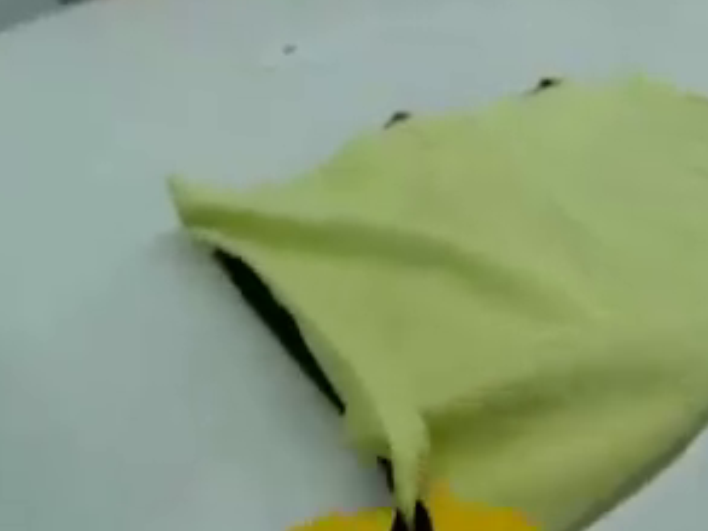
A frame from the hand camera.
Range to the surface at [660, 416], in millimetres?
Approx. 139 mm.
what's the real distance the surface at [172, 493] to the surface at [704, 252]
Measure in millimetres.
Approx. 233 mm.
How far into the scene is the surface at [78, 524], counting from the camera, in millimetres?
Approx. 134 mm.
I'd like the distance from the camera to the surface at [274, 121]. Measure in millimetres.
Approx. 308 mm.
